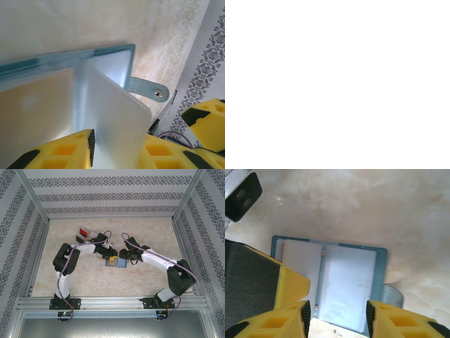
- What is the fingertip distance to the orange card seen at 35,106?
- 5.2 centimeters.
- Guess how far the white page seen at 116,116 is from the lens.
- 7.1 centimeters.
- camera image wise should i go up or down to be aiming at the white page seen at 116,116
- Up.
